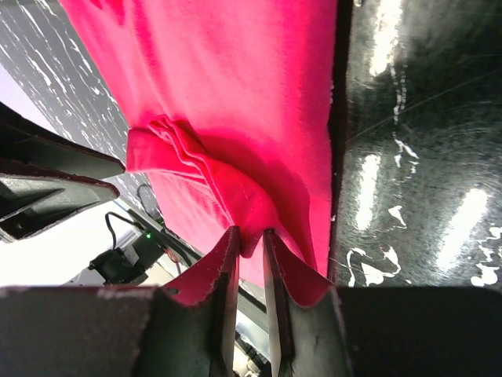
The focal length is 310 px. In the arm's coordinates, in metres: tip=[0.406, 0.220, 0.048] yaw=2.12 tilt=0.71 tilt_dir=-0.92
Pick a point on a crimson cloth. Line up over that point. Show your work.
Crimson cloth: pixel (218, 82)
Going straight down, the gripper lands at: (255, 227)
Error right in the image: about -0.036 m
Error up in the image: about 0.054 m
Image right, in the arm's axes = (cos(yaw), sin(yaw)) = (cos(2.12), sin(2.12)) = (-0.522, 0.853)
Image up, in the arm's axes = (-sin(yaw), cos(yaw)) = (-0.853, -0.522)
Move = error right * image right + error up * image up = -0.036 * (-0.522, 0.853) + 0.054 * (-0.853, -0.522) = (-0.027, -0.059) m
New position = tip + move = (0.406, 0.220) + (-0.027, -0.059) = (0.379, 0.161) m
Length of the move = sqrt((-0.027)^2 + (-0.059)^2) = 0.065 m
Lined up already (within 0.02 m)? 0.065 >= 0.02, so no
